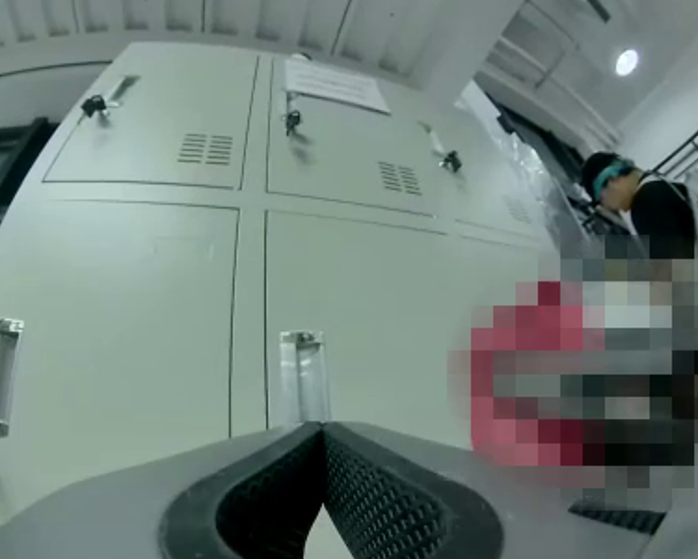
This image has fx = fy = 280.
Let me know whether the spot at pixel (x=389, y=312) is farther from the camera than 6.7 in. True or false?
Answer:
true
Compute the norm of the vector from the spot at pixel (x=566, y=356) to the spot at pixel (x=121, y=286). Answer in inches. A rough figure will do. Reply in plain English.
Answer:
Somewhere around 13 in.
Is the spot at pixel (x=566, y=356) less than 3 in from the camera? True or false?
Answer:
false
Camera-to-spot at pixel (x=121, y=286) range, in inches? A rough figure will do. Reply in plain English.
Answer:
9 in.
I'd like to know which is nearer the camera: the spot at pixel (x=274, y=41) or the spot at pixel (x=205, y=379). Reply in plain English.
Answer:
the spot at pixel (x=205, y=379)
Give me the range from the camera to the spot at pixel (x=531, y=155). Answer in inches. A rough figure will do. Reply in plain English.
Answer:
Around 38 in.
Work out how far the spot at pixel (x=427, y=181) is from the camera's viewpoint. Answer in inches. A rough figure will do. Reply in plain English.
Answer:
18 in.
How far would I have to move to get from the spot at pixel (x=427, y=181) to the spot at pixel (x=205, y=379) in a straight line, in inches? A rough figure will do. Reply in plain English.
Answer:
Roughly 17 in in a straight line.
